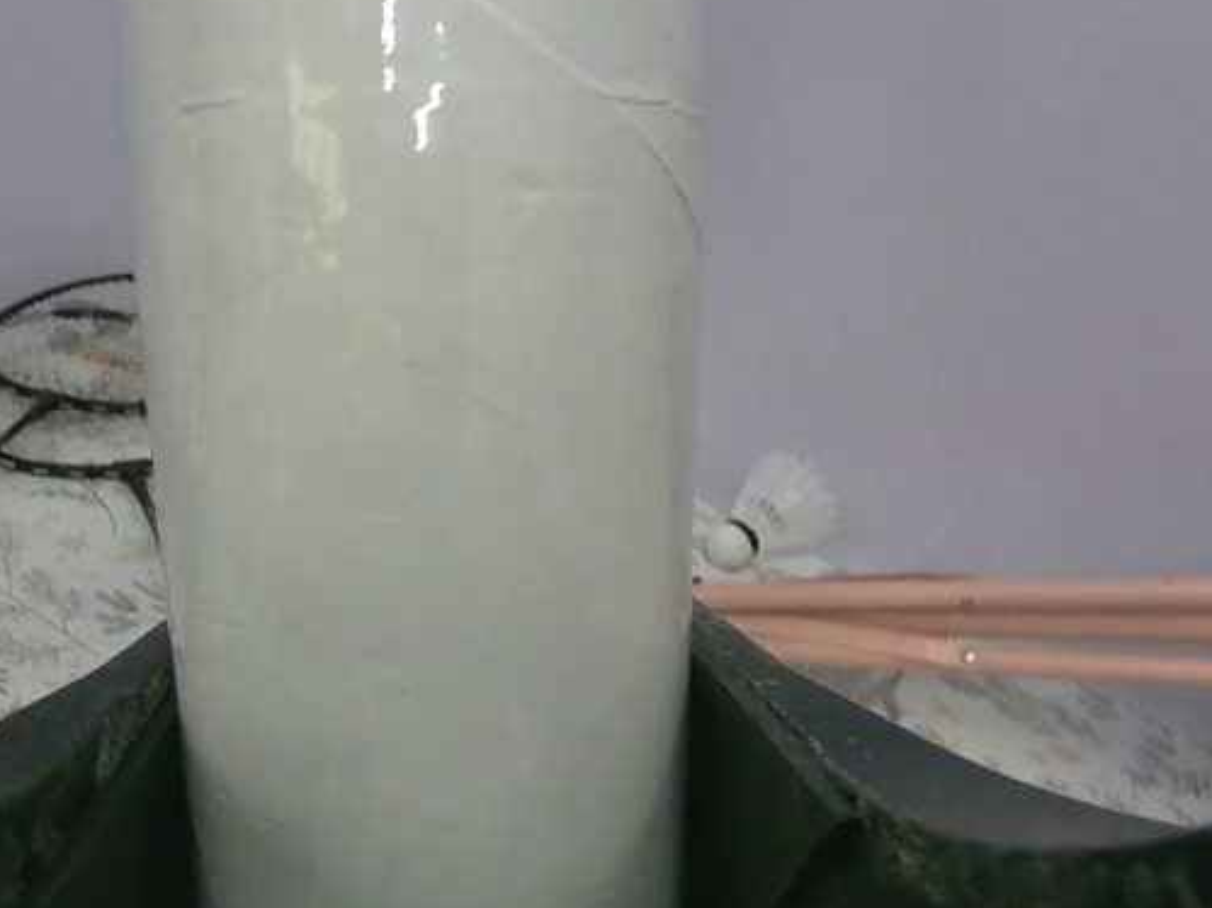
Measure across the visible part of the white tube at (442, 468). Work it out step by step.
True size: about 5.0 cm
Endpoints: (159, 468), (688, 468)
Size in pixels = 688 - 159 = 529 px
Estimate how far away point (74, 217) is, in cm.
82.3
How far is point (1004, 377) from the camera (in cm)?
58.3
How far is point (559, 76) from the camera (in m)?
0.085
